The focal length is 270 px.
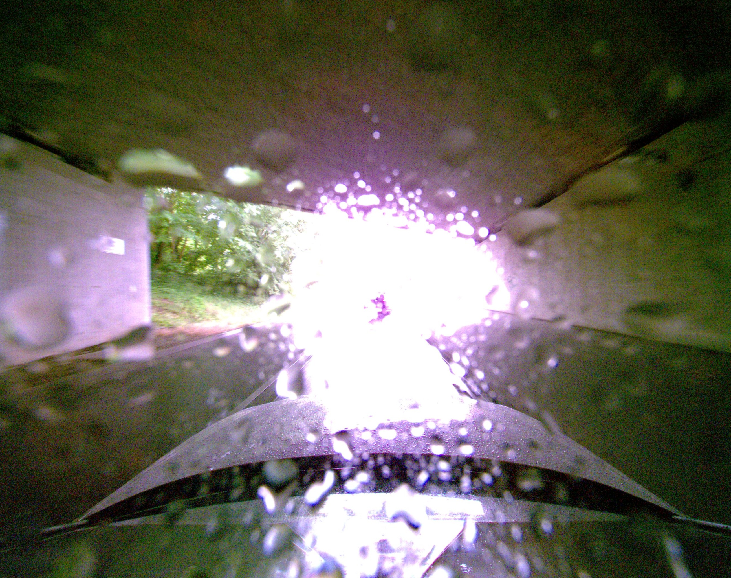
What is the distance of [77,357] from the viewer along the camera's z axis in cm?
596

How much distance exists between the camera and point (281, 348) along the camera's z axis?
23.4 ft

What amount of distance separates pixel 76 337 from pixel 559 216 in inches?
573

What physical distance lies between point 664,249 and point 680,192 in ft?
3.88

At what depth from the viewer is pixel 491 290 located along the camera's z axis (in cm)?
1489

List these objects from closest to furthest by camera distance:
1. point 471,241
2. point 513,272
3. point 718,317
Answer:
point 718,317, point 513,272, point 471,241

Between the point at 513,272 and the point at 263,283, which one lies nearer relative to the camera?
the point at 513,272

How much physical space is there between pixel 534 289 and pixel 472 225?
472 cm

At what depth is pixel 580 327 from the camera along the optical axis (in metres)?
7.99

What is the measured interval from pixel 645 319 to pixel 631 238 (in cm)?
197

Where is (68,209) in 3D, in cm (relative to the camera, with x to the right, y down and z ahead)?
(-754, -193, 683)

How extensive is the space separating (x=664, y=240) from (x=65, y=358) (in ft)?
44.5

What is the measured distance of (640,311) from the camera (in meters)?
6.60

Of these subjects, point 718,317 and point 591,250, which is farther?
point 591,250

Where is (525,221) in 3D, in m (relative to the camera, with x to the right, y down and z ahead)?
(6.46, -2.73, 11.42)

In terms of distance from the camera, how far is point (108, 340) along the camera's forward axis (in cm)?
773

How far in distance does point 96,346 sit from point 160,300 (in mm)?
5524

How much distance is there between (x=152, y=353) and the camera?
634 centimetres

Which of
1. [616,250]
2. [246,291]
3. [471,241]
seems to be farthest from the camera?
[246,291]

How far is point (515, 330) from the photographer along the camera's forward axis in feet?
27.0

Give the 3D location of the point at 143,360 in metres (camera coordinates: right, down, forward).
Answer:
(-4.96, 1.57, 5.97)

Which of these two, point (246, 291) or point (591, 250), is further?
point (246, 291)

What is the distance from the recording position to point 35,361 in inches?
230
